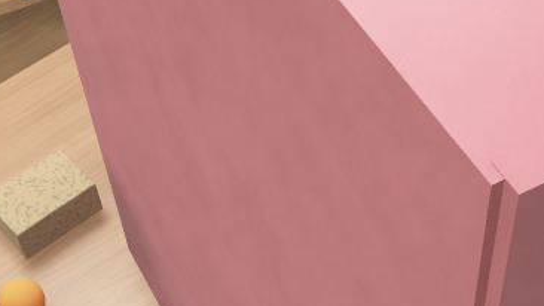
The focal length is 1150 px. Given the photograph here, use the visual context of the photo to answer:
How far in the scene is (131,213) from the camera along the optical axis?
872mm

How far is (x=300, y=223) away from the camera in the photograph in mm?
424

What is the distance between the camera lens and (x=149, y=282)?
0.952 m

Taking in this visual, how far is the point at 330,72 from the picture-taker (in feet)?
1.076

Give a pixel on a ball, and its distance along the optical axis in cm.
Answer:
[20,300], 92.0 cm

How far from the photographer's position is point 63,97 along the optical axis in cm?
111.2

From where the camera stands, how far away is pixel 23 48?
234.9 cm

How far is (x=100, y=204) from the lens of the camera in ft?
3.328

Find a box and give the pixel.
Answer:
[43, 204]
